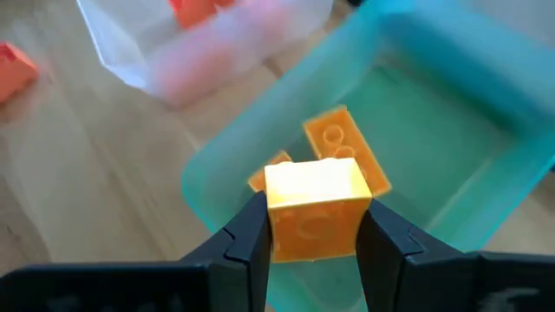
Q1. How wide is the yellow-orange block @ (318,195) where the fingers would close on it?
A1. 3.1 centimeters

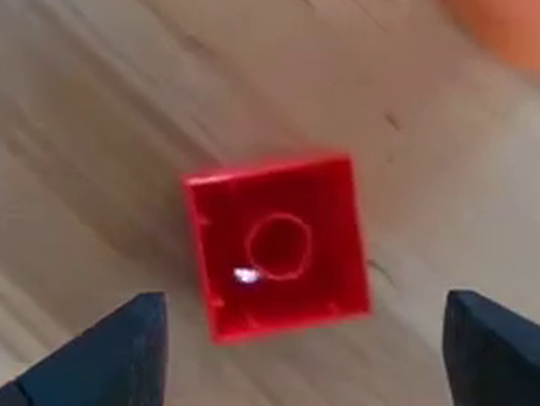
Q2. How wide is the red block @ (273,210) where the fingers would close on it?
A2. 3.1 centimeters

